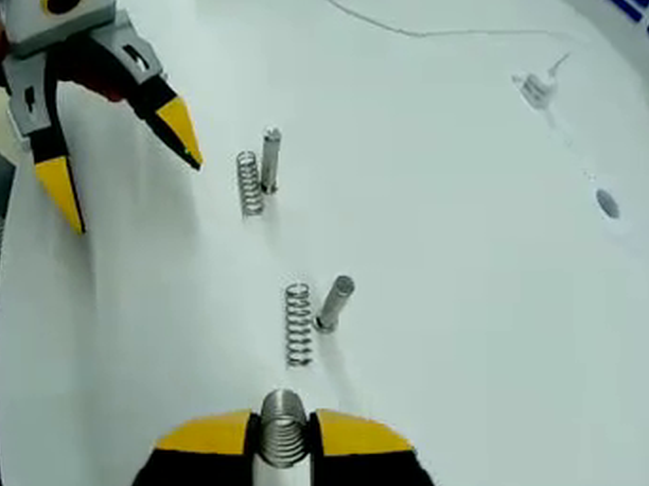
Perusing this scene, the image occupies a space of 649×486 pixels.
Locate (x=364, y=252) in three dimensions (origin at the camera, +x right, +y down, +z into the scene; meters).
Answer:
(0.029, 0.007, 0.289)

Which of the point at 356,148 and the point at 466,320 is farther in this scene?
the point at 356,148

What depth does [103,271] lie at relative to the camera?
24.4 cm

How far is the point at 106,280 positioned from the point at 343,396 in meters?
0.173

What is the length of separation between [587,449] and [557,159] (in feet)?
1.008

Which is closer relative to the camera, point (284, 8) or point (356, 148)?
point (356, 148)

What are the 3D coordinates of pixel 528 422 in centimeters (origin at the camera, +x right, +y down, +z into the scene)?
(15.0, 12.9, 24.0)

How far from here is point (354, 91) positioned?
1.264 ft

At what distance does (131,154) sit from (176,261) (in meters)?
0.113

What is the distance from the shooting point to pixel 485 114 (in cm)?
40.9

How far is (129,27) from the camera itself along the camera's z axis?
219 mm

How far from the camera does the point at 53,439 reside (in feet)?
0.594

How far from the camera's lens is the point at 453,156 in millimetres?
360

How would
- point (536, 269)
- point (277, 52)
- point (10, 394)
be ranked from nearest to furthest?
point (10, 394) → point (536, 269) → point (277, 52)

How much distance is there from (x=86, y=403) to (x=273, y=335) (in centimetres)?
12.8

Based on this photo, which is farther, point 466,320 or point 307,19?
point 307,19

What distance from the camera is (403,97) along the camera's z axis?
0.395 m

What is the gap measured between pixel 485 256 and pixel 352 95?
20.2 centimetres

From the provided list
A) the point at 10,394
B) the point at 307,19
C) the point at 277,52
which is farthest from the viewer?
the point at 307,19

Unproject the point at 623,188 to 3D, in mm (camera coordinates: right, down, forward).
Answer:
(387, -64, 404)

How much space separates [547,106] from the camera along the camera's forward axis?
453 millimetres

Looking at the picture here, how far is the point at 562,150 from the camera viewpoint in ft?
1.344

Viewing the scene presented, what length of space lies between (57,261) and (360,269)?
21.9 centimetres
